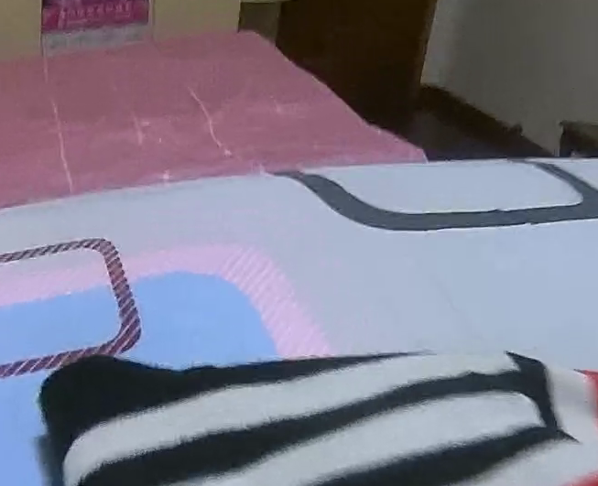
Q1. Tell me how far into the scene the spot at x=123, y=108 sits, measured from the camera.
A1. About 1.492 m.

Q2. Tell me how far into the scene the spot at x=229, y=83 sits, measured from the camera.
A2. About 1.672 m.

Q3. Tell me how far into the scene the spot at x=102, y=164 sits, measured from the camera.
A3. About 1.227 m.

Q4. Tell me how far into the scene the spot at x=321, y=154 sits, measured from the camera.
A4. About 1.295 m.

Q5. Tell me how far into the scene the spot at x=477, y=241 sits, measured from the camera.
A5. About 0.445 m.

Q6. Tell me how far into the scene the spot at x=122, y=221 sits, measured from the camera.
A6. About 0.433 m.

